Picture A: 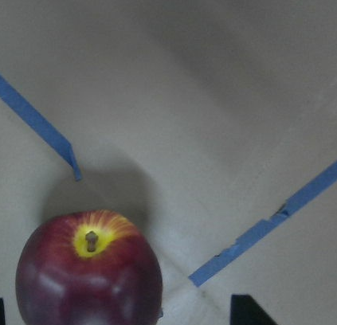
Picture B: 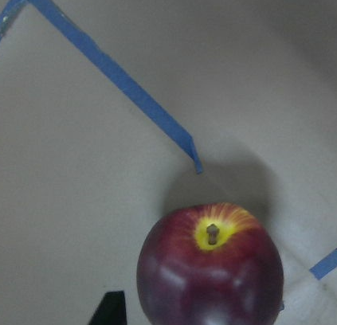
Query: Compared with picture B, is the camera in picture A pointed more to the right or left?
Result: Right.
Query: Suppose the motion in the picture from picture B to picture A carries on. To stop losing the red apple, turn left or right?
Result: Left.
